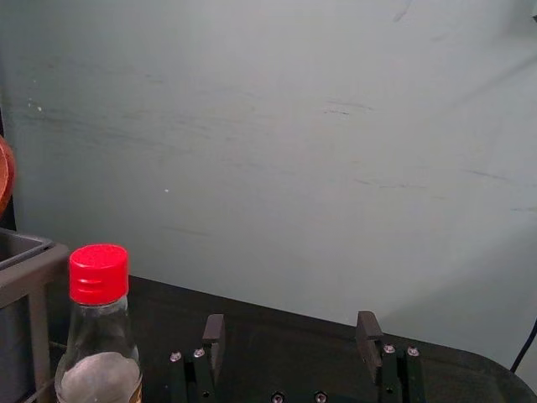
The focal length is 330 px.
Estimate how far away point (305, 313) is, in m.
0.787
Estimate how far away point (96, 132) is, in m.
0.754
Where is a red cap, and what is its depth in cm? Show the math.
Location: (97, 266)
Endpoints: (99, 244), (99, 304)
Span in the image = 304 - 244 = 60 px
Real span ≈ 3.2 cm
Depth = focal length · real span / span in the image = 330 · 3.2 / 60 = 17.6 cm
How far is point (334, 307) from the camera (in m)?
0.770
